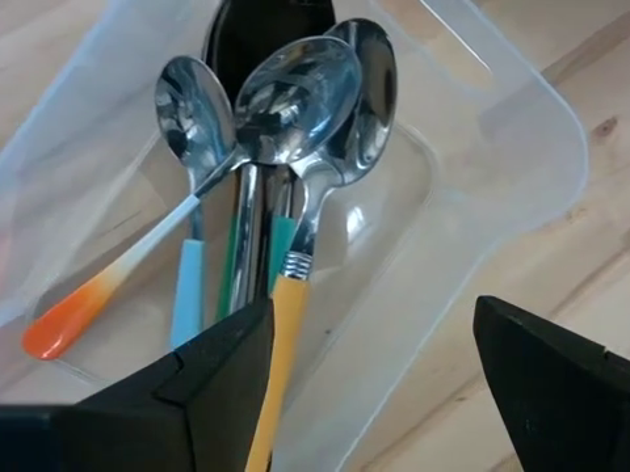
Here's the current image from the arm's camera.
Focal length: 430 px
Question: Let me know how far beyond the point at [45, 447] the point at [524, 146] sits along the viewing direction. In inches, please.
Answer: My estimate is 7.2 inches.

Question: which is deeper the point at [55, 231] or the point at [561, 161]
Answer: The point at [561, 161] sits farther back.

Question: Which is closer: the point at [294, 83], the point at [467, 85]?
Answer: The point at [294, 83], I think.

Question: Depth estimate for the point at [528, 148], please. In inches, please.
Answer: About 8.6 inches from the camera.

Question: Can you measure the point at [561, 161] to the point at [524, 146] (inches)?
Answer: Roughly 1.0 inches in a straight line.

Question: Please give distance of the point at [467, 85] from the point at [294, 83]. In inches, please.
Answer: Approximately 4.1 inches.

